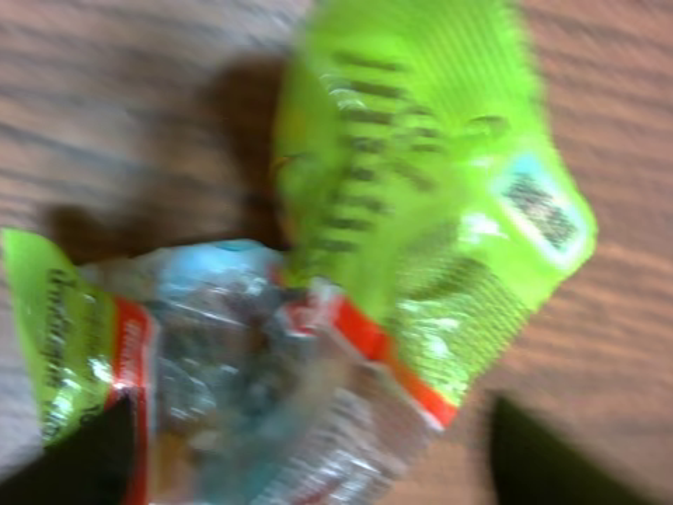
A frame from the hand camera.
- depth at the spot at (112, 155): 12 cm
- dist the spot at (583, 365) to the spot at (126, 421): 18 cm
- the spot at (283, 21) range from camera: 12 cm
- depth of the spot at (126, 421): 8 cm
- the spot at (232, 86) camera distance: 12 cm
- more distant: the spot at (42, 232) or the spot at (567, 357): the spot at (567, 357)
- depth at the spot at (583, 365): 19 cm
